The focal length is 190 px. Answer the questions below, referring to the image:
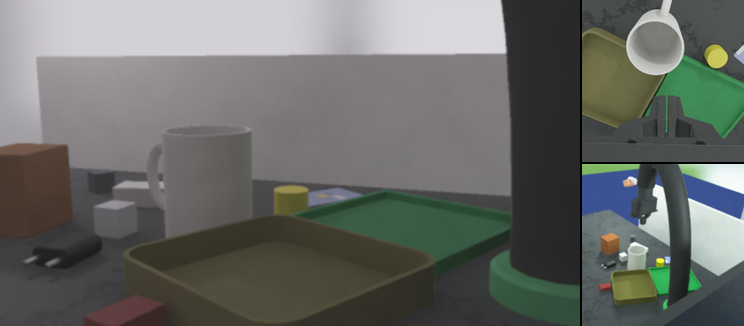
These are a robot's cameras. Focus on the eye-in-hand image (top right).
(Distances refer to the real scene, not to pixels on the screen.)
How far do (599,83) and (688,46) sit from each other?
0.18 meters

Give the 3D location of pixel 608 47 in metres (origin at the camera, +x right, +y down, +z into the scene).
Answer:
(-0.097, -0.058, 0.344)

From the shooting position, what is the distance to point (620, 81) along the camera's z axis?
374mm

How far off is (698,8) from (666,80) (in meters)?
0.14

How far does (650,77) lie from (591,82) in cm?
11.4

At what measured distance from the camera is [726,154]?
8.6 cm

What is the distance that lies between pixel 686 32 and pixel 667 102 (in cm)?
14.4

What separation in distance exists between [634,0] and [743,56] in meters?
0.21

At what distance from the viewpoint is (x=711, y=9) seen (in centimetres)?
31.7

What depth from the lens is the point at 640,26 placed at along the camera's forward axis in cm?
32.6

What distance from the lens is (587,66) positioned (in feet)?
1.18

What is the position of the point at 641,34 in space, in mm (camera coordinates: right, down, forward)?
(-37, -80, 332)

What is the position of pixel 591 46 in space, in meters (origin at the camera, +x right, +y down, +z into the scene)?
(-0.126, -0.060, 0.344)

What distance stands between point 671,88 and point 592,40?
16.8cm

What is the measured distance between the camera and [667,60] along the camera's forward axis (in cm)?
29.5

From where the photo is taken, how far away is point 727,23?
1.071ft

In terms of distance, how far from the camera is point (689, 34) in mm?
335

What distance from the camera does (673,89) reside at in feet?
1.25
